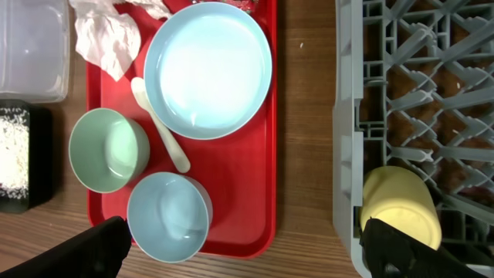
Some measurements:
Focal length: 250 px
<question>Plotting raw top-origin pixel (x, y) centers on a standard y-up chart, which point sits nearer the chart's bottom, the white tissue at <106, 30> or the yellow cup at <398, 203>?</question>
<answer>the white tissue</answer>
<question>Scanning the image left to right, which of the yellow cup at <398, 203> or the white tissue at <106, 30> would the arm reach last?</question>
<answer>the yellow cup</answer>
<question>With a depth crop keeping only points closer than some threshold, which of the yellow cup at <398, 203> or the white tissue at <106, 30> could be kept while the other is removed?</question>
<answer>the yellow cup</answer>
<question>Which side of the gripper, from the camera's view, would a correct description put the yellow cup at <398, 203> on, right or left?</question>
<answer>right</answer>
<question>Reading the image from its top edge downward, does the yellow cup at <398, 203> come before the white tissue at <106, 30>?</question>
<answer>no</answer>
<question>The white tissue at <106, 30> should sit in the middle of the final image. Adding canvas is not allowed, only trimming: which side, left or right?</question>
<answer>right</answer>
